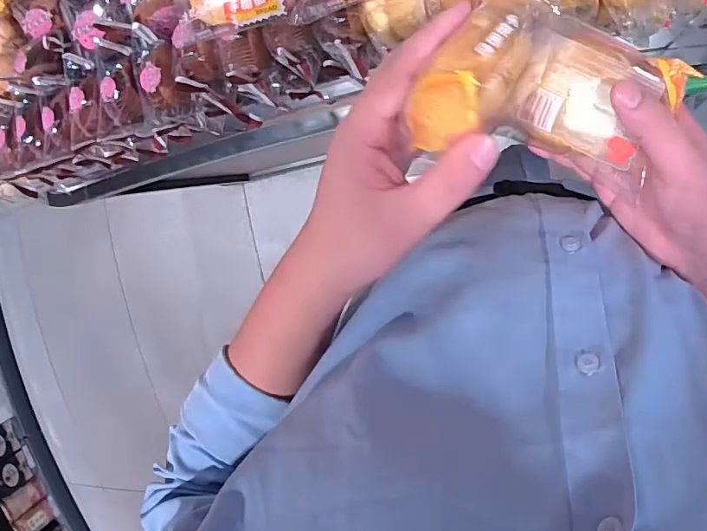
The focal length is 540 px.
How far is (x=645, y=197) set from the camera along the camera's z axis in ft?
0.92

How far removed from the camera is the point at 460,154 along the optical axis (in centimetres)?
24.4

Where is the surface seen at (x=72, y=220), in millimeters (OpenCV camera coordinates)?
(-990, -127, 1651)

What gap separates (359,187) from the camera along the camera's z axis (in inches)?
10.58

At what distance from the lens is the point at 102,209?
65.02 inches

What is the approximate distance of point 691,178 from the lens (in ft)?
0.79

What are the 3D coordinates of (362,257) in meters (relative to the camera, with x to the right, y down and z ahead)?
(0.005, -0.004, 0.277)

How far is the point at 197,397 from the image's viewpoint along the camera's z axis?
0.35 metres

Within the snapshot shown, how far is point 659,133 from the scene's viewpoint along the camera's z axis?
0.775 ft

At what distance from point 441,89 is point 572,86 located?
0.09 m

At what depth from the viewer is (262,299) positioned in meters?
0.33

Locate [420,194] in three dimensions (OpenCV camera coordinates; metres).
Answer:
(0.032, -0.034, 0.255)

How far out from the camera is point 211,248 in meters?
1.72
